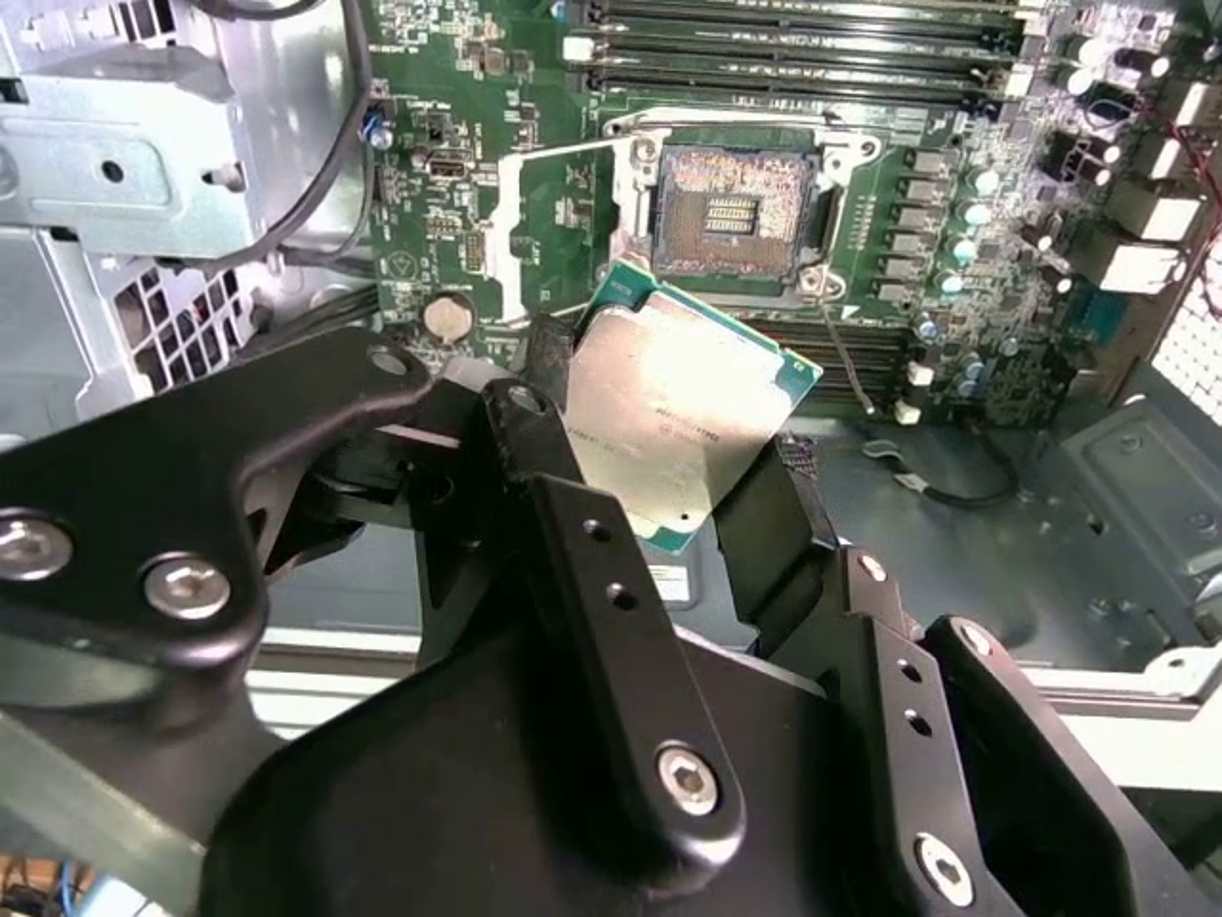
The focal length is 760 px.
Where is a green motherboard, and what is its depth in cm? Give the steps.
Location: (940, 180)
Edges: (375, 213), (1201, 213)
Span in pixels = 1201 - 375 = 826 px
Physical span ≈ 30.3 cm
Depth = focal length * physical span / span in pixels = 760 * 30.3 / 826 = 27.9 cm
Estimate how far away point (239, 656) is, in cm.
6.1
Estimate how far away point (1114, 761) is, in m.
0.243
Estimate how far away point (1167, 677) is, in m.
0.227
